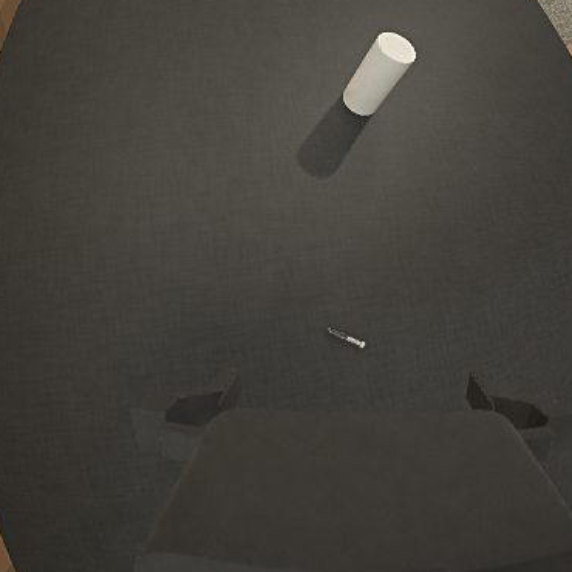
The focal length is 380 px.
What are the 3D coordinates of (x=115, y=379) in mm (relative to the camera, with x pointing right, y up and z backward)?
(-98, -55, -201)

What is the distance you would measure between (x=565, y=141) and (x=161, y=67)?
0.435m

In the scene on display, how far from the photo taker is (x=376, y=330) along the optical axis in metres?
0.242

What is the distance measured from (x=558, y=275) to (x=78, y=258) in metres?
0.389

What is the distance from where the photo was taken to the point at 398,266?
0.254 metres

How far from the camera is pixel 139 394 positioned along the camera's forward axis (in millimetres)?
203

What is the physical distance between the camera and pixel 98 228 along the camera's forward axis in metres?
0.214

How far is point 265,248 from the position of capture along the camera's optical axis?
23.6 cm

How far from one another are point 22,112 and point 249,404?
25.4cm

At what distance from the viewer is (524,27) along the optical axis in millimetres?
381

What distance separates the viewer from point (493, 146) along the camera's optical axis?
0.993 ft

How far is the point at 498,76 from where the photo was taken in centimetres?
33.1

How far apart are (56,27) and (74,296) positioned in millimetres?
227

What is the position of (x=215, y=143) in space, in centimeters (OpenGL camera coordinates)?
(-4.9, 9.4, -24.1)

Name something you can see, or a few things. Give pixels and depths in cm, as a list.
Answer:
- bolt (347, 337): 23.3 cm
- cylinder (379, 73): 22.4 cm
